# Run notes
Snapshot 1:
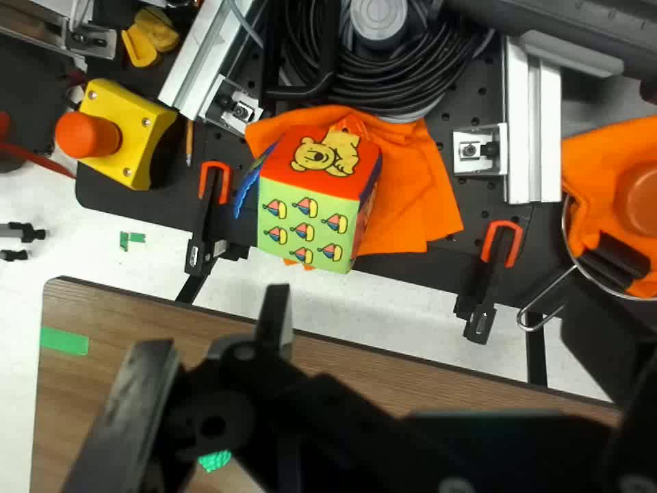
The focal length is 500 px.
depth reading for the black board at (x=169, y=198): 0.585 metres.
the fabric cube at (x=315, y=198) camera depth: 0.426 metres.
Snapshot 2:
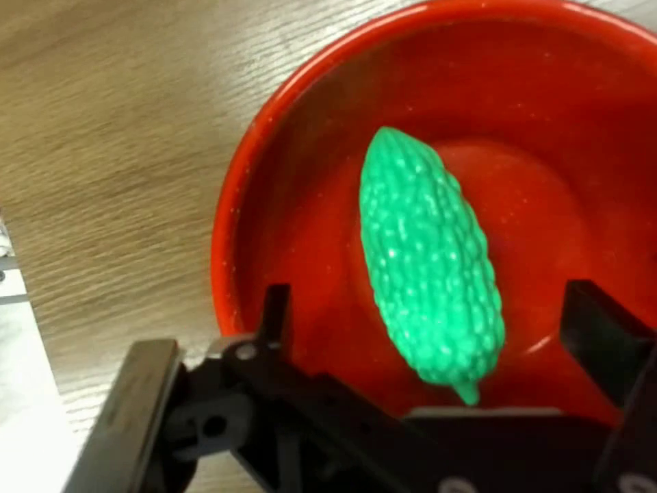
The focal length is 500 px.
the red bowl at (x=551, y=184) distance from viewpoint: 0.179 metres.
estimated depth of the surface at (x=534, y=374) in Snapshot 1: 0.682 metres.
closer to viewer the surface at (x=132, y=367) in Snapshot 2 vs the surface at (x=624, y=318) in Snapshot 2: The surface at (x=132, y=367) in Snapshot 2.
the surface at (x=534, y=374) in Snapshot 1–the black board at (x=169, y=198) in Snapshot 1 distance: 0.529 metres.
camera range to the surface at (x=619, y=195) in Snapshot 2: 0.165 metres.
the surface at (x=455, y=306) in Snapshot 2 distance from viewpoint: 0.167 metres.
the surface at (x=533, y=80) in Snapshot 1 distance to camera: 0.428 metres.
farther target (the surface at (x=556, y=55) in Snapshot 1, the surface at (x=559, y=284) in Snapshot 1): The surface at (x=559, y=284) in Snapshot 1.
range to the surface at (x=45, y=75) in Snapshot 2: 0.244 metres.
